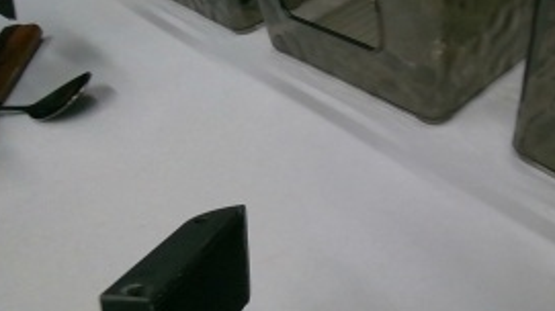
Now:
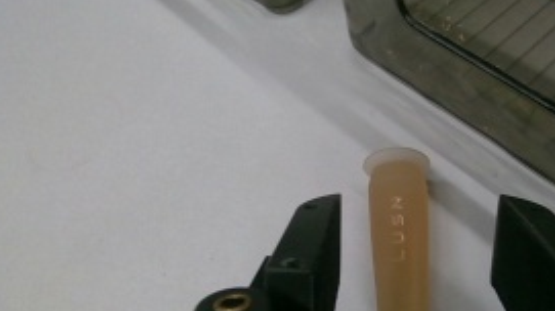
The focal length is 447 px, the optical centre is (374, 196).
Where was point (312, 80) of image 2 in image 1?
[481, 182]
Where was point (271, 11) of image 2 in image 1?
[423, 122]
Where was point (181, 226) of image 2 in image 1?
out of view
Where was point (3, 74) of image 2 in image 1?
[180, 176]
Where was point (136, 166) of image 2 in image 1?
[330, 259]
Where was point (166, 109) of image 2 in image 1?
[348, 207]
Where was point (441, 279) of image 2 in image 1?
out of view
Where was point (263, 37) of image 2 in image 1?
[424, 145]
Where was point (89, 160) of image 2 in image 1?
[282, 253]
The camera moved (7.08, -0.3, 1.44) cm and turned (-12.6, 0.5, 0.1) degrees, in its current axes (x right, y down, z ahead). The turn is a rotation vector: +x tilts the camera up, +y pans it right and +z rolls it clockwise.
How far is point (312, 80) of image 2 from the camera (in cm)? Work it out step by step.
Same point in image 1: (481, 182)
Lens distortion: small
Corrected for the turn = (481, 182) rotated by (12.6, -0.5, -0.1) degrees = (480, 81)
Parallax in x = 480 - 312 = 168 px
Pixels from centre = 480 - 374 = 106 px
Depth = (focal length × move right - pixels from centre × move ahead) / parallax = (447 × 7.08 - 106 × 1.44) / 168 = (3164.76 - 152.64) / 168 = 3012.12 / 168 = 17.9 cm
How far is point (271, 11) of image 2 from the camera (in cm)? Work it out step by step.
Same point in image 1: (423, 122)
Lens distortion: small
Corrected for the turn = (423, 122) rotated by (12.6, -0.5, -0.1) degrees = (422, 15)
Parallax in x = 422 - 271 = 151 px
Pixels from centre = 422 - 374 = 48 px
Depth = (focal length × move right - pixels from centre × move ahead) / parallax = (447 × 7.08 - 48 × 1.44) / 151 = (3164.76 - 69.12) / 151 = 3095.64 / 151 = 20.5 cm
